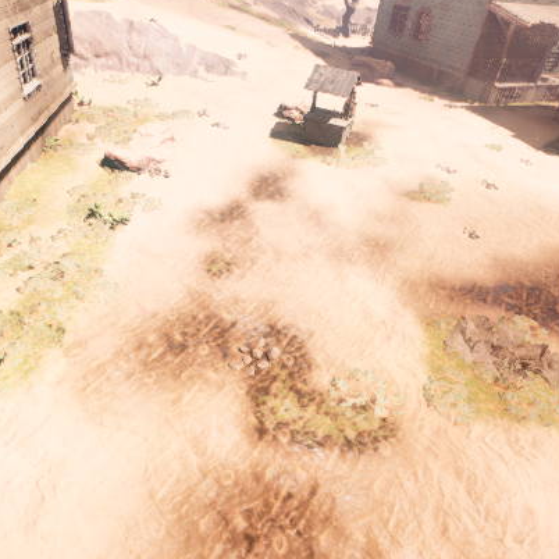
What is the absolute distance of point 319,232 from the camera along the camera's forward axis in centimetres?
1073

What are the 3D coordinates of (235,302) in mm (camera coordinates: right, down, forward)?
(-839, 416, 8361)

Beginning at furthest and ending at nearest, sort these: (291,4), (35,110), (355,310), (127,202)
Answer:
(291,4) > (35,110) > (127,202) > (355,310)

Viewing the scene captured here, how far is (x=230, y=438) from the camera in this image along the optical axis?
6.11 metres

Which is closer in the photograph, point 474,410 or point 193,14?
point 474,410

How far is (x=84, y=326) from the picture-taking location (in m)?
7.41

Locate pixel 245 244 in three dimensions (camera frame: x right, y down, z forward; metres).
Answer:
(-0.78, -0.82, 9.98)

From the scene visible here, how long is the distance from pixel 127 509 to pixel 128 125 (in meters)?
13.0

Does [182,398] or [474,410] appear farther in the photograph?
[474,410]

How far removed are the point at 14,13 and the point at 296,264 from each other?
29.5 feet

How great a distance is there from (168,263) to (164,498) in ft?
15.8

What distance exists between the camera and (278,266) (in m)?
9.44

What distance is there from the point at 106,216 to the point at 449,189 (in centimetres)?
960

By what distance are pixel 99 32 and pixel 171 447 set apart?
20.1 metres

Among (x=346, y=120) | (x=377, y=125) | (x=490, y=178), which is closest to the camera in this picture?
(x=490, y=178)

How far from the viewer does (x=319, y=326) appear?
811cm

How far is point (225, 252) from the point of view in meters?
9.64

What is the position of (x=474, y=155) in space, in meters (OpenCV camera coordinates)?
(6.90, -4.45, 15.96)

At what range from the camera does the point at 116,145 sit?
13390mm

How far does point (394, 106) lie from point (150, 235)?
49.6 ft

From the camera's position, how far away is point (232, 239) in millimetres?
10025

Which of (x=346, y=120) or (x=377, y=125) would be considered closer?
(x=346, y=120)

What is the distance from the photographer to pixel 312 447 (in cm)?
618
